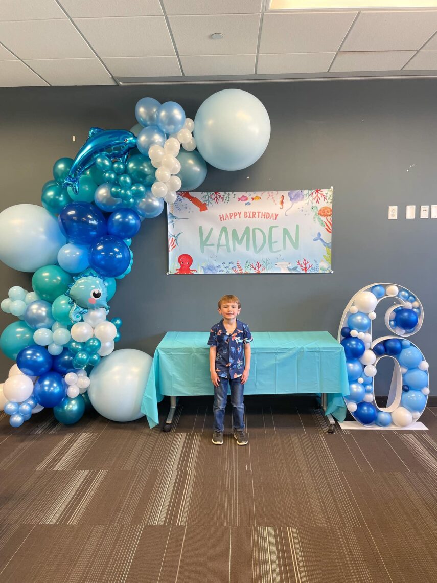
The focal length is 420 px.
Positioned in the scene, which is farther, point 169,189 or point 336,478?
point 169,189

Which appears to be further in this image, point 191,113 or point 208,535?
point 191,113

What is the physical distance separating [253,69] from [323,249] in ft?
4.78

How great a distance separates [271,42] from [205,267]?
5.43 ft

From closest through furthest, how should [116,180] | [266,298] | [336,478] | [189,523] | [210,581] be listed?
[210,581] < [189,523] < [336,478] < [116,180] < [266,298]

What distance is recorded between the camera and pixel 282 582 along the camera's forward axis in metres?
1.67

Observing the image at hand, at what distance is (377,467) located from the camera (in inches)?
99.0

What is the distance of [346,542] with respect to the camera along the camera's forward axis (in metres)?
1.89

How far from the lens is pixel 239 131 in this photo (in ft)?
8.96

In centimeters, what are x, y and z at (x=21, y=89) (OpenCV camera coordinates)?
(-159, -163, 336)

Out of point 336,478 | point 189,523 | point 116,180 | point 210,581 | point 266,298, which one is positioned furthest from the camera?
point 266,298

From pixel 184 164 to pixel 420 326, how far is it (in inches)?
84.6

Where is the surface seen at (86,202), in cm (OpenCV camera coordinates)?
(-94, -64, 296)

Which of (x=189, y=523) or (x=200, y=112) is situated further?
(x=200, y=112)

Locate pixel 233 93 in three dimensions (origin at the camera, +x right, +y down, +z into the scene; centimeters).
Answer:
(10, -132, 279)

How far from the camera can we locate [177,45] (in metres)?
2.68

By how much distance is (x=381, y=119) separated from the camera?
10.9ft

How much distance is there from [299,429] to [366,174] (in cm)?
207

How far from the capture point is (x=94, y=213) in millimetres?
2836

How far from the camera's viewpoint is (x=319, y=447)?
9.10 feet

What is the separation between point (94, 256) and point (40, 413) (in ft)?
4.92

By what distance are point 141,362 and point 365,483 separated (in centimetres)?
168

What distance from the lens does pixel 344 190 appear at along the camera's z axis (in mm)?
3369
